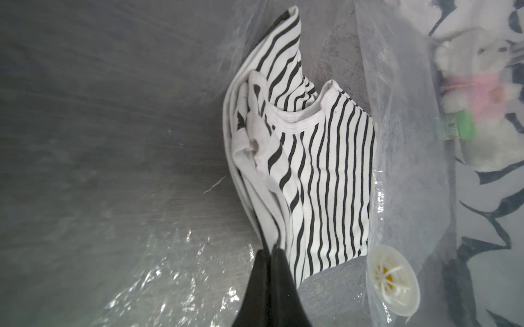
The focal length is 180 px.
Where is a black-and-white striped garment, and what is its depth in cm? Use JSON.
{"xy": [301, 145], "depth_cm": 20.5}
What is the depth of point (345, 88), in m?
0.266
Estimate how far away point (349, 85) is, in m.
0.272
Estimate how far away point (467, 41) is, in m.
0.427
